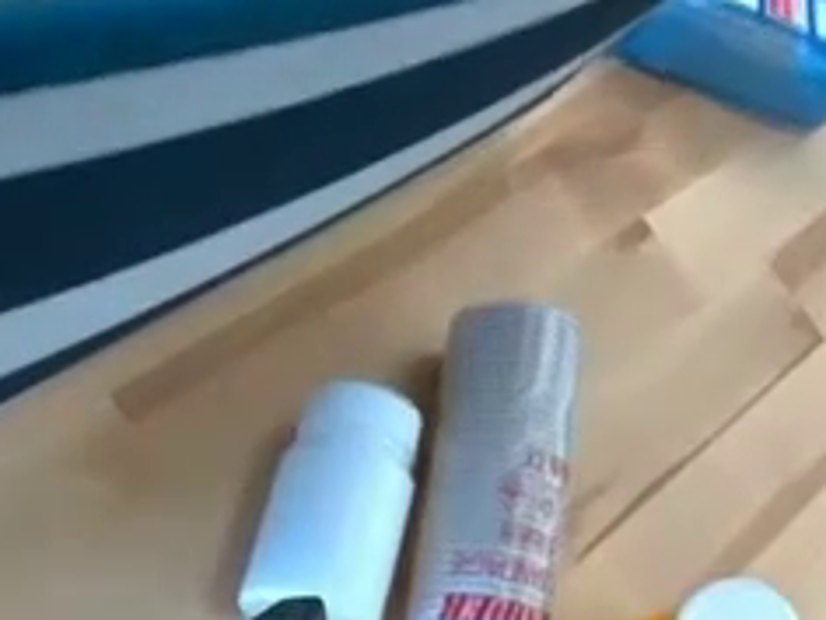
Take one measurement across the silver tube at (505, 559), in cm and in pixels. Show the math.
Physical span ≈ 4.2 cm
Endpoints: (416, 552), (555, 564)
Apparent span = √((555 − 416)² + (564 − 552)²) = 140 px
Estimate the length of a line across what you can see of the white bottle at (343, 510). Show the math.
Physical span ≈ 4.2 cm
Endpoints: (272, 490), (403, 528)
Apparent span = √((403 − 272)² + (528 − 490)²) = 136 px
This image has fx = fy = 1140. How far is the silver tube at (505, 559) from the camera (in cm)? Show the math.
Depth = focal length × physical span / apparent span = 1140 × 4.2 / 140 = 34.2 cm
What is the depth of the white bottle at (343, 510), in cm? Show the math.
Depth = focal length × physical span / apparent span = 1140 × 4.2 / 136 = 35.2 cm
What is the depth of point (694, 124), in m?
0.49
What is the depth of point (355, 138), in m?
0.18
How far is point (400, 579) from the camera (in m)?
0.36
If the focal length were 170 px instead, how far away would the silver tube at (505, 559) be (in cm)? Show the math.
Depth = focal length × physical span / apparent span = 170 × 4.2 / 140 = 5.1 cm
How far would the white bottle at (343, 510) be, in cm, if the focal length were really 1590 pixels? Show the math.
Depth = focal length × physical span / apparent span = 1590 × 4.2 / 136 = 49.1 cm
